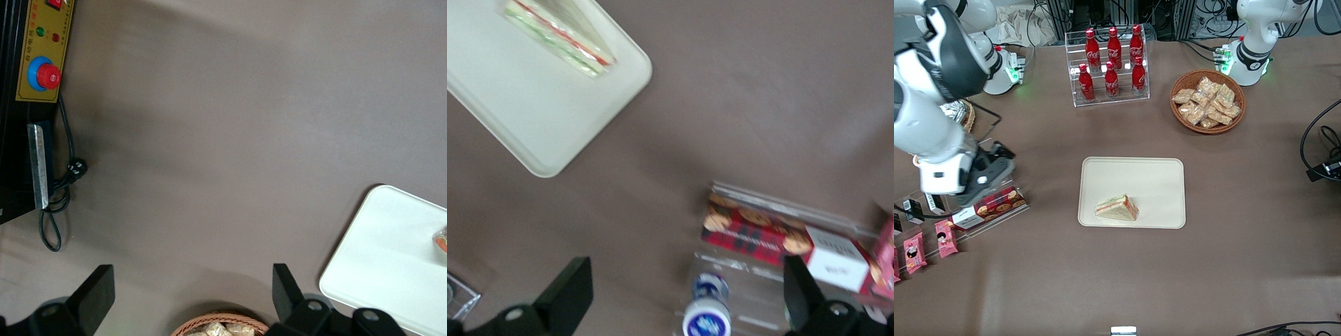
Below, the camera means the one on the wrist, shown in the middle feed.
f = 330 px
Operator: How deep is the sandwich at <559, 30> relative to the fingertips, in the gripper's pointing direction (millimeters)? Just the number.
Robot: 332
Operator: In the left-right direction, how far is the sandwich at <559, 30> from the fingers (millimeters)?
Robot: left: 208
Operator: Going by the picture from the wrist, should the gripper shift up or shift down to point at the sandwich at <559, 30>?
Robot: up
